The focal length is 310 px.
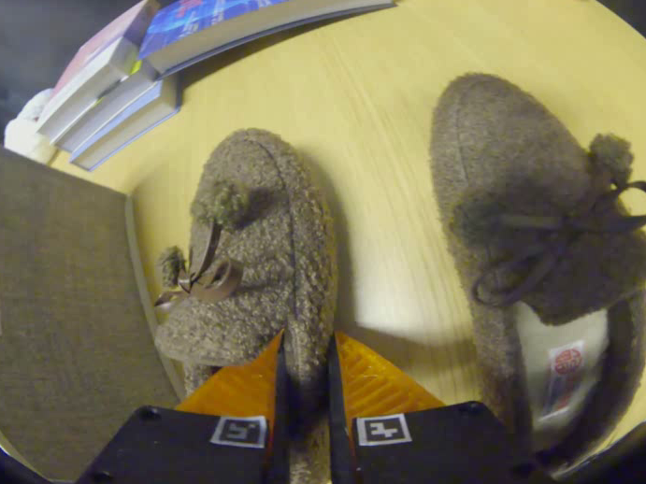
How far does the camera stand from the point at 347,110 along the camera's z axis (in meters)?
0.207

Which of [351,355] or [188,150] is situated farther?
[188,150]

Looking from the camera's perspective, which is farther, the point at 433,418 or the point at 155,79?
the point at 155,79

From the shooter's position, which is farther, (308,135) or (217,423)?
(308,135)

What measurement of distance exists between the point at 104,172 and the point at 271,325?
0.338 metres

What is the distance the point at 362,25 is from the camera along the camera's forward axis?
22.5 centimetres

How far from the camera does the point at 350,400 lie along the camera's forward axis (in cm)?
8.8

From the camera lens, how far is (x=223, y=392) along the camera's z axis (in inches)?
3.50

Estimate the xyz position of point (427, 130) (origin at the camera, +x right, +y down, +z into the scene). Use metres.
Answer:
(0.070, -0.083, 0.182)

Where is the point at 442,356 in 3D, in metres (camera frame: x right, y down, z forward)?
(0.066, 0.074, 0.151)

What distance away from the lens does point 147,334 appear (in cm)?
21.2

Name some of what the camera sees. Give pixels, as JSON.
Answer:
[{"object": "grey fabric storage box", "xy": [50, 313]}]

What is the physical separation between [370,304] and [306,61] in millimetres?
242

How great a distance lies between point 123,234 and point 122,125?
0.143 meters

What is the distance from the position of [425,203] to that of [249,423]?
0.512 feet

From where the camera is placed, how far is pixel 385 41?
0.694ft

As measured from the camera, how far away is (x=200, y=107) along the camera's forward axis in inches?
10.52

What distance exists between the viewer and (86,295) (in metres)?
0.168
